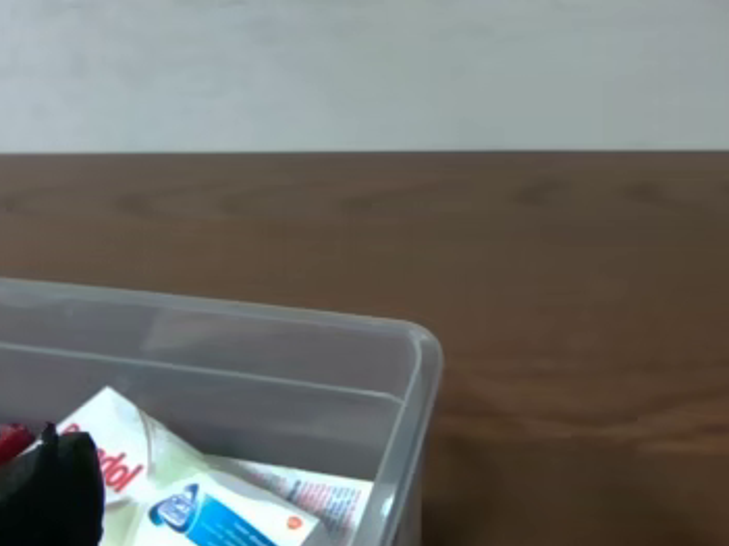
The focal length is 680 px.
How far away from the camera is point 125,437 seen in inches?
10.47

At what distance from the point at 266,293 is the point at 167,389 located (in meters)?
0.16

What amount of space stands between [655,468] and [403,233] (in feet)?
0.84

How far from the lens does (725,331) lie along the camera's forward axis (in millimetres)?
365

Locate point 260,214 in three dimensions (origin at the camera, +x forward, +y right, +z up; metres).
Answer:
(0.547, -0.081, 0.047)

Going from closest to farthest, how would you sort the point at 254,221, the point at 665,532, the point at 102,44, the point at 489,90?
1. the point at 665,532
2. the point at 254,221
3. the point at 489,90
4. the point at 102,44

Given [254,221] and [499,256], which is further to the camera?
[254,221]

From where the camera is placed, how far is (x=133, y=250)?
51.7 centimetres

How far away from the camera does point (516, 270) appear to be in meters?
0.44

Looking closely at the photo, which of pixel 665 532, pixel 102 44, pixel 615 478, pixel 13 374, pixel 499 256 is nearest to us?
pixel 665 532

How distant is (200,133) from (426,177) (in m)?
0.23

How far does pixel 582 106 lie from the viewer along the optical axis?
1.861 ft

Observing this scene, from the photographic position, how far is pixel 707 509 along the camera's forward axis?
0.897ft

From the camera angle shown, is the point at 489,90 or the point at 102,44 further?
the point at 102,44

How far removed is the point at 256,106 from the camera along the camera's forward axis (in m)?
0.62

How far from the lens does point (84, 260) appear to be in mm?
512

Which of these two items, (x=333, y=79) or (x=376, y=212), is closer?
(x=376, y=212)

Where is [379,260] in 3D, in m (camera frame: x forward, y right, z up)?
(0.471, 0.011, 0.009)

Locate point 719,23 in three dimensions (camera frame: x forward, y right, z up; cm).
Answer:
(50.9, 28.7, 20.2)

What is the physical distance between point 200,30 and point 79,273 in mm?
241

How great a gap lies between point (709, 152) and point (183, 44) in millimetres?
475

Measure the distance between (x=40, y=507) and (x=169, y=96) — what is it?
59.9 centimetres

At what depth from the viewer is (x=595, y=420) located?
1.058 feet
